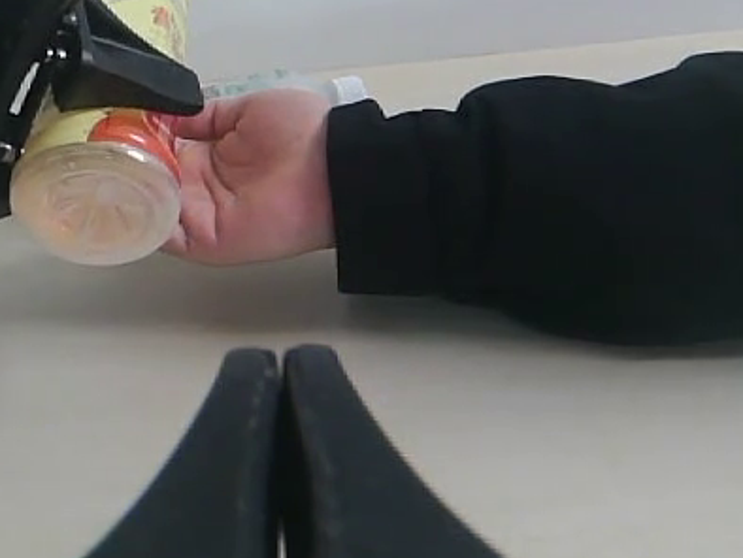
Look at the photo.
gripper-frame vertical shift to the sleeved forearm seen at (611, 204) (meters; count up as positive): -0.069
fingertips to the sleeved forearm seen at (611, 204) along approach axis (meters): 0.230
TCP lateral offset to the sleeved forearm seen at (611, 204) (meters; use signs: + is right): 0.134
